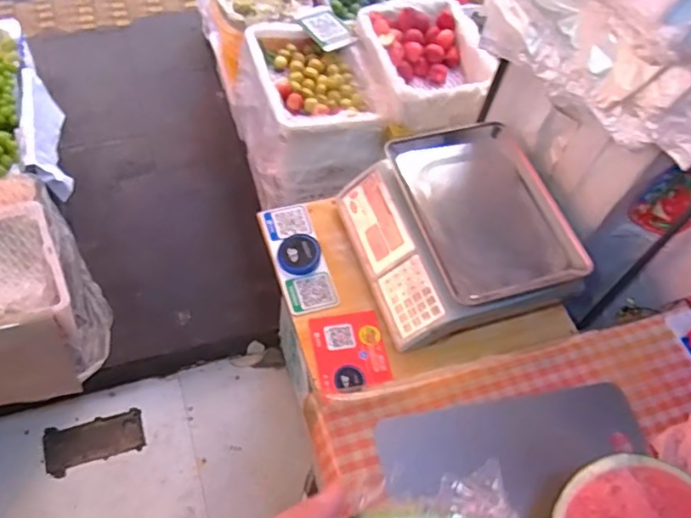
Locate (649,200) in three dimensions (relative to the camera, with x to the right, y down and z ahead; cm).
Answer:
(47.7, -8.9, 96.3)

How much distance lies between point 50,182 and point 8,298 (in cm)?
60.6

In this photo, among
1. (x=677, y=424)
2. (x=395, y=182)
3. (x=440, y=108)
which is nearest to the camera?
(x=677, y=424)

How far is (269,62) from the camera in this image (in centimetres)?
155.8

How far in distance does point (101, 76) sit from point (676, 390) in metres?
2.079

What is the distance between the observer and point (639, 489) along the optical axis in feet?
1.976

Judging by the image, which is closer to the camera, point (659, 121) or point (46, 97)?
point (659, 121)

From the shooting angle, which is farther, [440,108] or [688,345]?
[440,108]

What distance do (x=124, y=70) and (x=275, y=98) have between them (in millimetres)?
1053

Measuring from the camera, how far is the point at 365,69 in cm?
153.3

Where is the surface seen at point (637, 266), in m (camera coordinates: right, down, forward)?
(0.490, 0.015, 1.019)

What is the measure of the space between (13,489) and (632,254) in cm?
152.7

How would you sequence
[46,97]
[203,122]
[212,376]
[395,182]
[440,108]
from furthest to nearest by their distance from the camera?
1. [203,122]
2. [46,97]
3. [212,376]
4. [440,108]
5. [395,182]

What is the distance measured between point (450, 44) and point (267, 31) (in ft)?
1.604

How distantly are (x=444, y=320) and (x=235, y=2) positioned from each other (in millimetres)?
1291

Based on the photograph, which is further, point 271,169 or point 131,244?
point 131,244

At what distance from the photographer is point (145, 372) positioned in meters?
1.553

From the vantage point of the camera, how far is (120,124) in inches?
79.35

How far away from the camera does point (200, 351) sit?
158.2 cm

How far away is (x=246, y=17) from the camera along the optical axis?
1.743 metres

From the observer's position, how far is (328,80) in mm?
1563

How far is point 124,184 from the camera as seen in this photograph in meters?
1.876

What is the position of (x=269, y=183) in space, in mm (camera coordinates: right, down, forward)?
(-218, -208, 1617)
